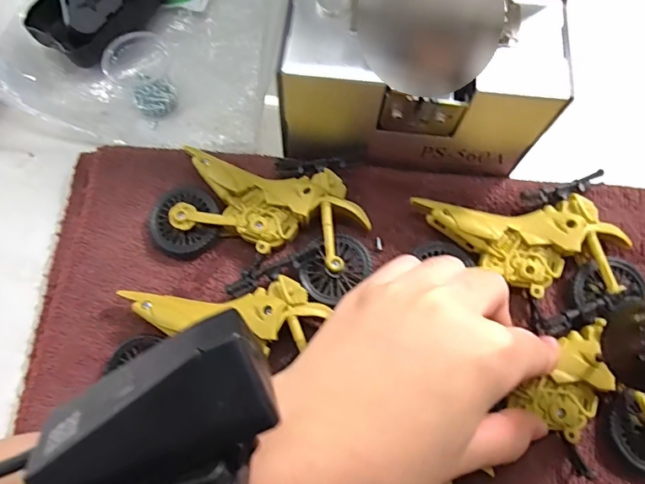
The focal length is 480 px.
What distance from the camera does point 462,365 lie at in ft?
0.531

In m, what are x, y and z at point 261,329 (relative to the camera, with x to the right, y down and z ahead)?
(-0.028, 0.040, 0.218)

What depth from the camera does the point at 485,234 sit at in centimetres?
23.9

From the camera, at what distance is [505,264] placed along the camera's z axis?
0.793 feet

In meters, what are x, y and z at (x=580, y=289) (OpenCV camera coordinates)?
(0.128, 0.024, 0.244)

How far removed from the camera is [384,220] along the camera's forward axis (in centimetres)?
26.3

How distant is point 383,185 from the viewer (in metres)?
0.261

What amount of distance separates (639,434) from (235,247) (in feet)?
0.691

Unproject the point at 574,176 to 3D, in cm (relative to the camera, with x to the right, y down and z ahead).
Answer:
(13.2, -3.5, 25.7)

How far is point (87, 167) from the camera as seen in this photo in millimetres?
260

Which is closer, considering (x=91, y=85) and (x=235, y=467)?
(x=235, y=467)

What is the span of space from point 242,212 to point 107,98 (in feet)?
0.413

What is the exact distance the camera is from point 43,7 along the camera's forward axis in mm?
284

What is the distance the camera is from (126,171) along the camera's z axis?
0.874ft

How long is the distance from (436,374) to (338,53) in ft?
0.461

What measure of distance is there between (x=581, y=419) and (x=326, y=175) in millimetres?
164

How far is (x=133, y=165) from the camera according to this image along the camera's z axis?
0.268 m

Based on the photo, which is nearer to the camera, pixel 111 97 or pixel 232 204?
pixel 232 204

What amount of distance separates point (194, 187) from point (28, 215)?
17.1cm

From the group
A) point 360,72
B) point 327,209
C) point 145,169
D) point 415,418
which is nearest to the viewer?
point 415,418

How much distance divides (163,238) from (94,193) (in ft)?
0.158

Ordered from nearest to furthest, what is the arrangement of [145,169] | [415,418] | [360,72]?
[415,418], [360,72], [145,169]

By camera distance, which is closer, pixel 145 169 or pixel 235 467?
pixel 235 467
